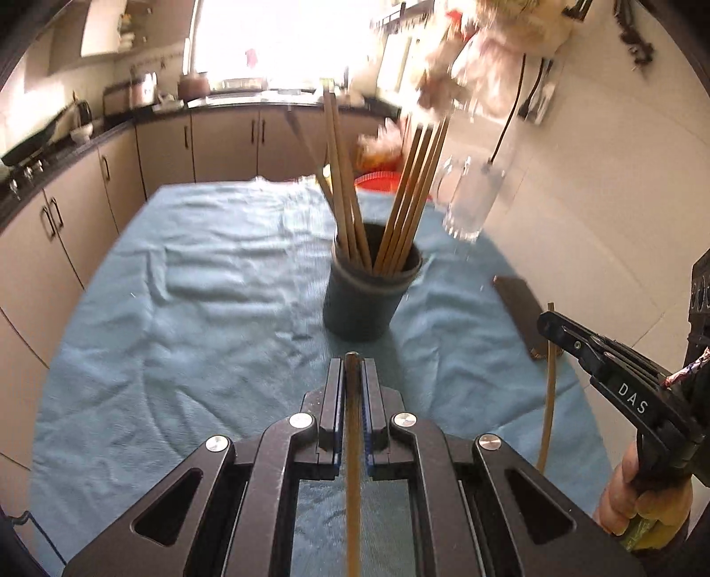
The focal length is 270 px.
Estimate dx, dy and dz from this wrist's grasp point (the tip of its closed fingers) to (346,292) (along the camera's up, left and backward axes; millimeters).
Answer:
(38, 6, -112)

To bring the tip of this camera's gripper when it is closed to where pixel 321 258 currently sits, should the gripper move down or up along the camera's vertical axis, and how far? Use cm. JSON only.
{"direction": "up", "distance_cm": 8.7}

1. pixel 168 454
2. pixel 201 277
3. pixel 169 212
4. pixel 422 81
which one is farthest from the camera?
pixel 422 81

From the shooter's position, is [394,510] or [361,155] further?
[361,155]

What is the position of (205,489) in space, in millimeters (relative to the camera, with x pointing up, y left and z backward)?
(-45, 34, -45)

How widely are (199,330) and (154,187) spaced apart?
1.544m

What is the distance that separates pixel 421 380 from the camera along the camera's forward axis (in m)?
0.271

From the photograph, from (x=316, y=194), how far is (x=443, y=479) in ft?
1.731

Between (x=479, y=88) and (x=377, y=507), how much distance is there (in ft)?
2.741

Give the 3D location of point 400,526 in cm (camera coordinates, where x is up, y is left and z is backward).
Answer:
(-18.8, -3.9, -16.2)

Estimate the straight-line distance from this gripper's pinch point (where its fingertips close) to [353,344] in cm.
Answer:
15.7

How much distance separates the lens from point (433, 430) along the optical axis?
73 millimetres

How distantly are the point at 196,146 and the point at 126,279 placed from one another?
1.258 meters

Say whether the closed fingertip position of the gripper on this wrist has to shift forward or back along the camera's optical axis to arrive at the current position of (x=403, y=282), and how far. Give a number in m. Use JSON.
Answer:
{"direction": "forward", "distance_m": 0.099}

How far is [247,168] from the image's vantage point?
1.294 meters

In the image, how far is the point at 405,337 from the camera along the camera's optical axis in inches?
12.08

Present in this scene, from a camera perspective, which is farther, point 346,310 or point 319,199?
point 319,199

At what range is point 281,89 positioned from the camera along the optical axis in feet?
4.082

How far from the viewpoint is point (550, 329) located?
15.3 cm

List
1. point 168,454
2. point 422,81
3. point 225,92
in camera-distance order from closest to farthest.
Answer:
point 168,454
point 422,81
point 225,92

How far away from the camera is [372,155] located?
1.151 metres

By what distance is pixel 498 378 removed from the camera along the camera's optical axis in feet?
0.937

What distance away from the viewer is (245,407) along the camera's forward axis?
0.705 ft

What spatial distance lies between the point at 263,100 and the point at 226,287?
1.293 m

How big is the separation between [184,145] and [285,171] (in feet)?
2.000

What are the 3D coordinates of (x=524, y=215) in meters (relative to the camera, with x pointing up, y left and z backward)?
(0.196, -0.416, -0.550)

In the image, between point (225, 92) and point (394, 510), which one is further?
point (225, 92)
